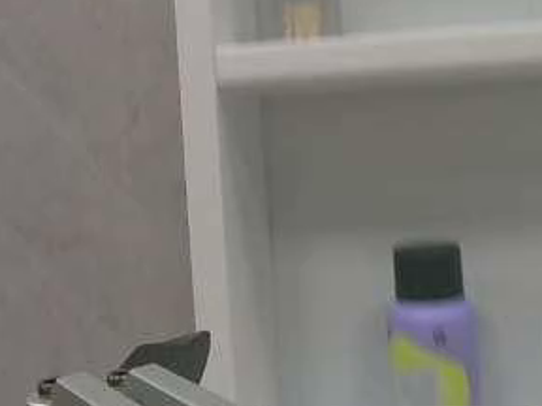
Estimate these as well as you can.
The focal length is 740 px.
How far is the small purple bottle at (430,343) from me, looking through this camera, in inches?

13.7 inches

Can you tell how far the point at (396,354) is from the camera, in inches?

14.1 inches

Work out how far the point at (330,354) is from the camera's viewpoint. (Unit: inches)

17.2 inches

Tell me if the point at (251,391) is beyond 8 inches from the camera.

yes

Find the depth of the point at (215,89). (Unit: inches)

13.5 inches

